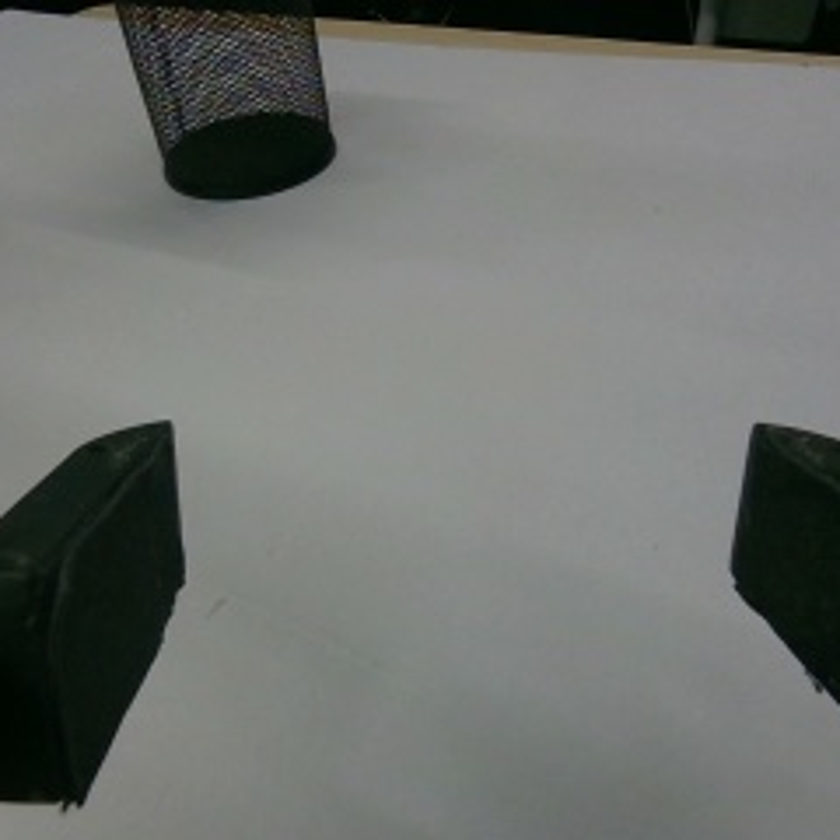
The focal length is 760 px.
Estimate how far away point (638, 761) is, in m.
0.150
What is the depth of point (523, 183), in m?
0.325
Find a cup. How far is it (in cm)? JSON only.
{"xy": [225, 54], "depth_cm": 29.8}
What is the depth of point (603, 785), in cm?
14.8
